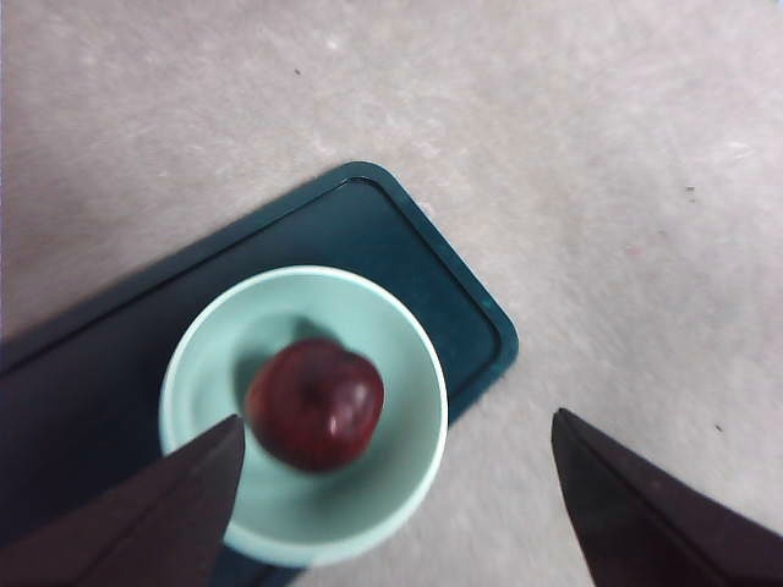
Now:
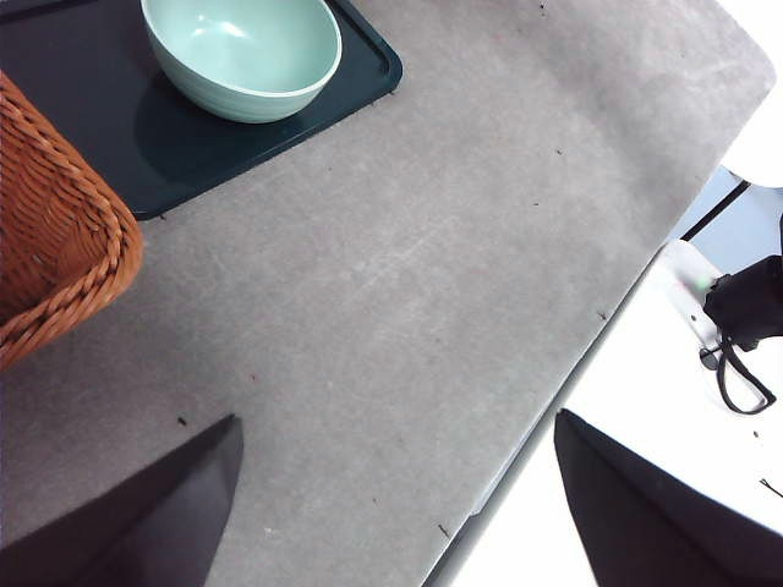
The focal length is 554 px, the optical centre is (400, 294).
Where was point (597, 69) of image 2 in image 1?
[762, 273]
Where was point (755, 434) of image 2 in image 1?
out of view
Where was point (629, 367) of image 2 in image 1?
out of view
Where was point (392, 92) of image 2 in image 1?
[502, 375]
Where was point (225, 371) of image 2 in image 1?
out of view
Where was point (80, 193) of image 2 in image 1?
out of view
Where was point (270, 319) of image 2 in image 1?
out of view
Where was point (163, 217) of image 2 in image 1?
out of view
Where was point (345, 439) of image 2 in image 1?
out of view
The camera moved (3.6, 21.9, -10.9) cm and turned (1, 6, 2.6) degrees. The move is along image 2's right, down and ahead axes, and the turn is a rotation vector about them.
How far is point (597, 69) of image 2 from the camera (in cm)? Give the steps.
Match in image 1: (762, 273)
Lens distortion: small
Corrected for the turn = (762, 273) rotated by (-1, -6, -2.6) degrees = (683, 269)
Disparity in y = 269 - 69 = 200 px
Pixels from centre = 269 - 294 = -25 px
Depth = (focal length · move down - pixels from centre · move ahead) / disparity = (554 · 21.9 - (-25) · (-10.9)) / 200 = (12132.6 - 272.5) / 200 = 11860.1 / 200 = 59.3 cm
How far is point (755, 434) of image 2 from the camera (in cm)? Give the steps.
Match in image 1: out of view, so can't triangulate
Depth by eye ≈ 46.4 cm
